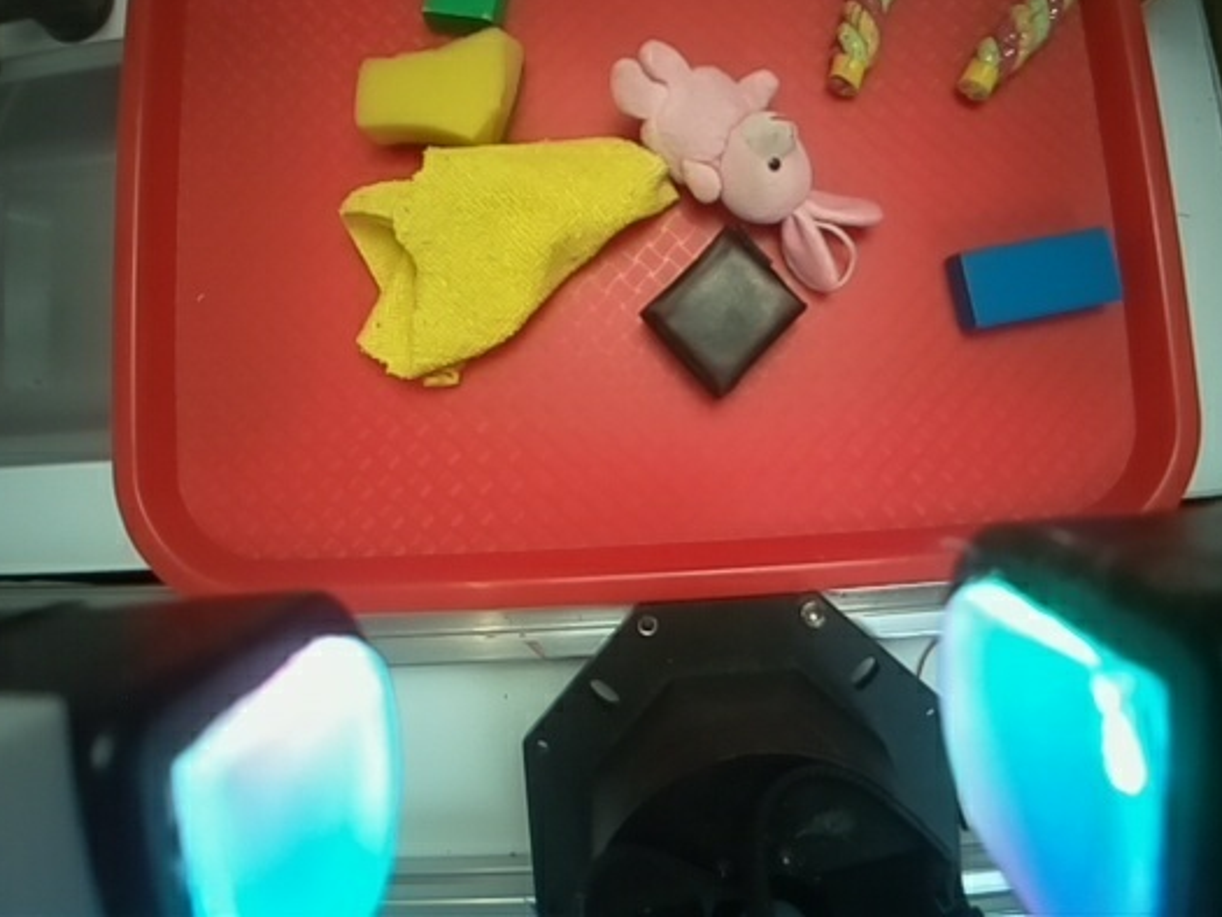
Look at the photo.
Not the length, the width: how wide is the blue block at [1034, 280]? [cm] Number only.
3.0

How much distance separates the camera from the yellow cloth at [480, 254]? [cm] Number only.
26.3

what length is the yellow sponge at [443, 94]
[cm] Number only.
5.7

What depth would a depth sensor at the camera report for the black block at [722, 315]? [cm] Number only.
26.4

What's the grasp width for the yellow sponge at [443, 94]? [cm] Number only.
3.5

